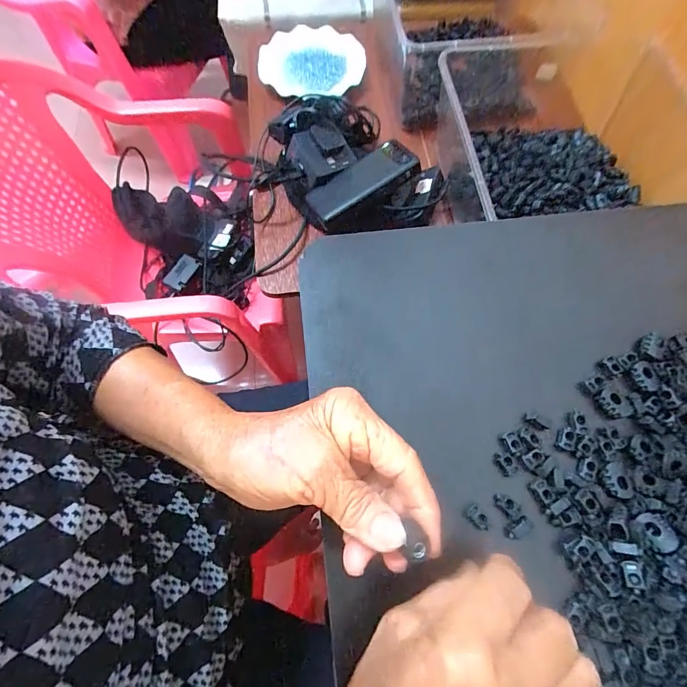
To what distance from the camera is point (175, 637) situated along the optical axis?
24.4 cm

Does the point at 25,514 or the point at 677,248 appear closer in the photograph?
the point at 25,514

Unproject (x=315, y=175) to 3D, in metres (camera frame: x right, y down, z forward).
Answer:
(-0.040, -0.243, 0.549)

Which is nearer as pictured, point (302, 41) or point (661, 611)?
point (661, 611)

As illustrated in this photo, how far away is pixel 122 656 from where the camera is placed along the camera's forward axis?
0.209 meters

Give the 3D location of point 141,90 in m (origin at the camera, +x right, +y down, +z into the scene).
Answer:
(-0.582, -0.730, 1.097)

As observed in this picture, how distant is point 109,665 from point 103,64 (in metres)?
1.366

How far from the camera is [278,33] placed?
2.395 ft

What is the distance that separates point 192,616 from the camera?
25.7 cm

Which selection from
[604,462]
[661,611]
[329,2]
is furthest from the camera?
[329,2]

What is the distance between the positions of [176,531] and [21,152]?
69.0cm

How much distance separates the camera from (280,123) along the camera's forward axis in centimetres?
56.3

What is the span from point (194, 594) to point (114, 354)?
177 millimetres

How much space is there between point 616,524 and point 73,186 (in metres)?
0.897

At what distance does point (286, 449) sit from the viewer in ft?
0.605

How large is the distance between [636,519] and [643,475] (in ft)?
0.099

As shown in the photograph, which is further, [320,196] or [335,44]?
[335,44]

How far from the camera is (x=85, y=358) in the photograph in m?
0.264

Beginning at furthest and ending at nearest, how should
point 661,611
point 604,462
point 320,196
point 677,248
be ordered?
point 320,196, point 677,248, point 604,462, point 661,611

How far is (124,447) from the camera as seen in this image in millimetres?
291

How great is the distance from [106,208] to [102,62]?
0.609 meters

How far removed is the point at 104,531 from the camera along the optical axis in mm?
215

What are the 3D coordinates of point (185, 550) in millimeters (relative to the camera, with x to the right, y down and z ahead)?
(-113, 149, 273)
